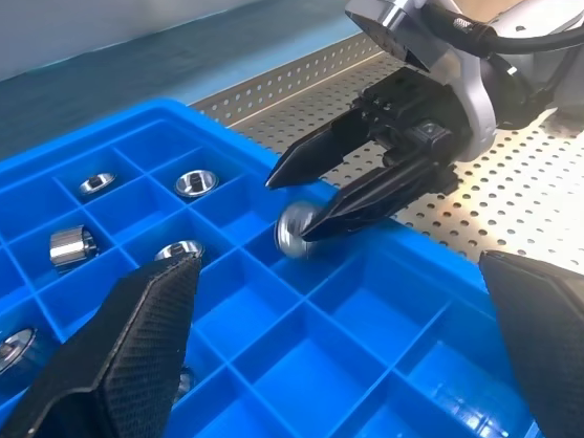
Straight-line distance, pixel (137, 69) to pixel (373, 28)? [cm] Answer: about 46.6 cm
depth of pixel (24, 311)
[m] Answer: about 0.230 m
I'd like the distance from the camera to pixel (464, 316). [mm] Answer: about 207 mm
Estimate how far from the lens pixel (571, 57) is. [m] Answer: about 0.208 m
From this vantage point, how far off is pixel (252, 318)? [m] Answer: about 0.246 m
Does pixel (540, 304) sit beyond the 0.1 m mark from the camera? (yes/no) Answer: no
